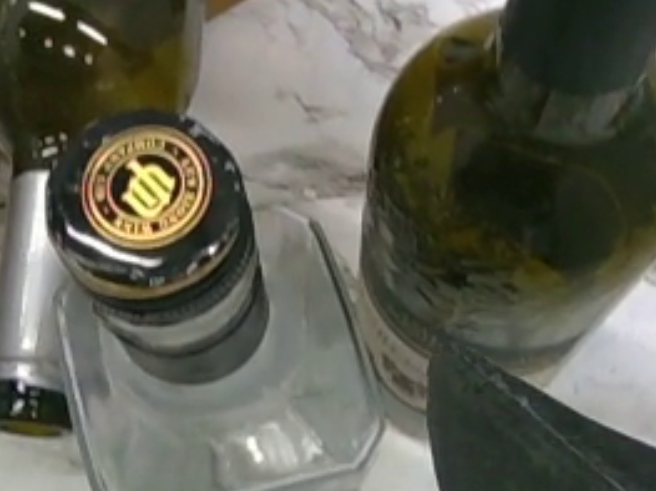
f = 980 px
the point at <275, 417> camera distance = 20.0 centimeters
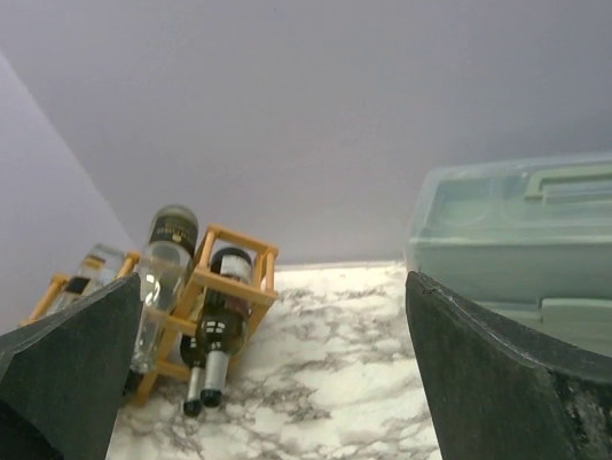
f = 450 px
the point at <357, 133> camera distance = 75.6 centimeters
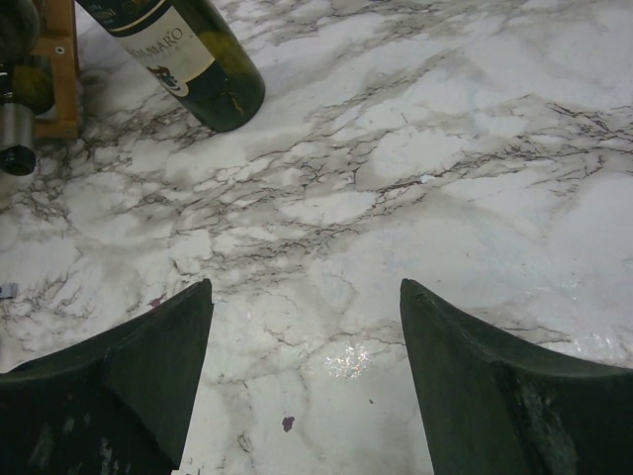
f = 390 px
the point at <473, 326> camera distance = 9.5 centimeters
